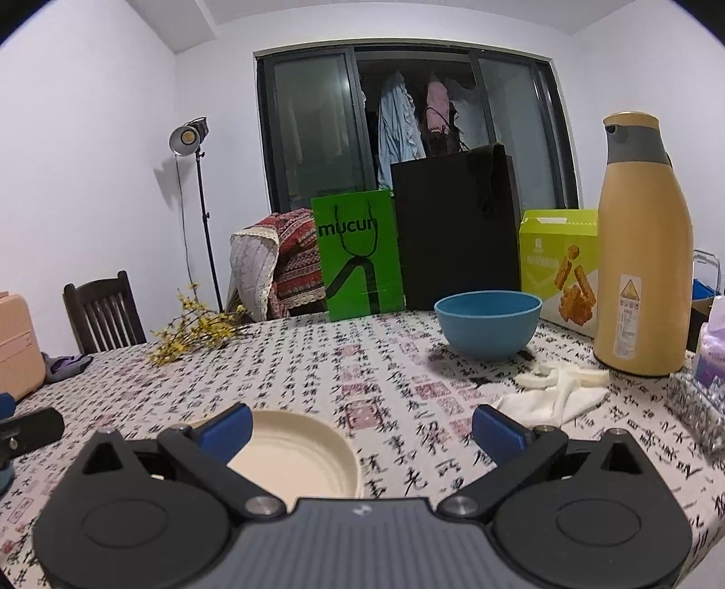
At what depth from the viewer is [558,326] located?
52.5cm

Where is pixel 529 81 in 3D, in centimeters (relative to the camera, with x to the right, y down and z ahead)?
(141.6, -209.0, 204.5)

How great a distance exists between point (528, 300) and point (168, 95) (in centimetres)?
252.1

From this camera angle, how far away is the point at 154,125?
1.51 metres

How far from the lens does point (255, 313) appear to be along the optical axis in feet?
3.92

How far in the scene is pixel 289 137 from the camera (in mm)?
2035

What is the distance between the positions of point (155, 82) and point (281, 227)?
5.198 feet

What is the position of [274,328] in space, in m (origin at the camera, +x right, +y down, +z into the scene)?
(-0.210, 0.004, 0.779)

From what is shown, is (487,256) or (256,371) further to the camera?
(487,256)

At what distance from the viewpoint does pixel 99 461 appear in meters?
0.07

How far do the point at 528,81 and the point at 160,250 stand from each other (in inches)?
121.35

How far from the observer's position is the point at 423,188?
2.201 ft

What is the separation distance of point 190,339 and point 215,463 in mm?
696

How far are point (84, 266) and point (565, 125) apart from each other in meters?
3.36

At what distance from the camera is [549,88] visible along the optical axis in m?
2.03

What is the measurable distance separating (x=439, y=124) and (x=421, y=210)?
2400 millimetres

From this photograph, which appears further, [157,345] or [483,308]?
[157,345]

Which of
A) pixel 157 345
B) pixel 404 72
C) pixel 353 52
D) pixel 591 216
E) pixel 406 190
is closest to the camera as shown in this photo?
pixel 591 216

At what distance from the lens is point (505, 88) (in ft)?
6.79

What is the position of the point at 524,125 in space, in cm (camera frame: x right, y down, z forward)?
(131.4, -165.0, 217.9)

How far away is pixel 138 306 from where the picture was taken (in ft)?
4.53

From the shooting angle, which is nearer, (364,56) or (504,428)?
(504,428)

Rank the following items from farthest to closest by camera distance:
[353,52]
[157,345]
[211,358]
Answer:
1. [353,52]
2. [157,345]
3. [211,358]
